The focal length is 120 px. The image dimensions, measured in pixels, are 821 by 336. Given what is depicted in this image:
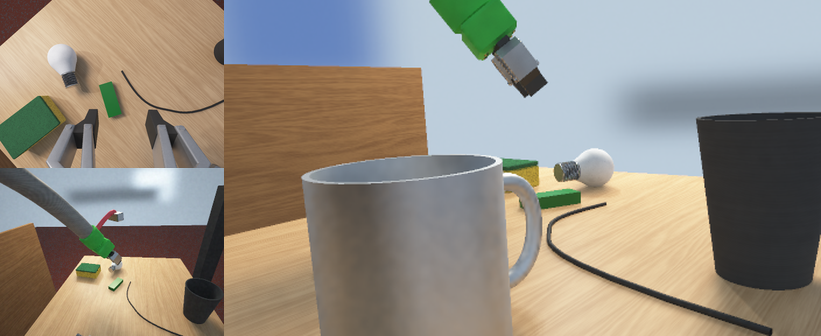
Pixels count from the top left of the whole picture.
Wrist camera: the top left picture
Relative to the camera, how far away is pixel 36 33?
265 millimetres

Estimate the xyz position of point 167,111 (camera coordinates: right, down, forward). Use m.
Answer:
(0.113, 0.057, 0.255)

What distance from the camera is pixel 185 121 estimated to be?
0.254 meters

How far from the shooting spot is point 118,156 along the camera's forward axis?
0.811 ft

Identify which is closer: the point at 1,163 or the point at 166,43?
the point at 166,43

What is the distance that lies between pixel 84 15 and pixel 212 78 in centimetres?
30.3

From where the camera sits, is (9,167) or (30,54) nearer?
(30,54)

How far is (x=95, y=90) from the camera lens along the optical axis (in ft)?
0.843

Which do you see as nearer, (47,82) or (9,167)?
(47,82)

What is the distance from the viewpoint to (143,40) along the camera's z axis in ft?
0.873

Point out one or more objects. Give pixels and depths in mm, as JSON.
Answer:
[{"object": "bulb", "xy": [64, 63], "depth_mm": 215}, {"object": "block", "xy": [110, 99], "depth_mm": 242}, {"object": "sponge", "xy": [30, 125], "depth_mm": 215}]

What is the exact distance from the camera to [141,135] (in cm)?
25.1

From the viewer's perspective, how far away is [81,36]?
26.5 cm

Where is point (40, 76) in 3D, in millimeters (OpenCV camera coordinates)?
(-147, -16, 258)

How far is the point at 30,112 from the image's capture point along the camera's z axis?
217 mm

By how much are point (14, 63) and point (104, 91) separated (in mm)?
199

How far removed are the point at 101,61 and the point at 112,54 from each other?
28 millimetres

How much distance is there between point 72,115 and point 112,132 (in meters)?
0.090
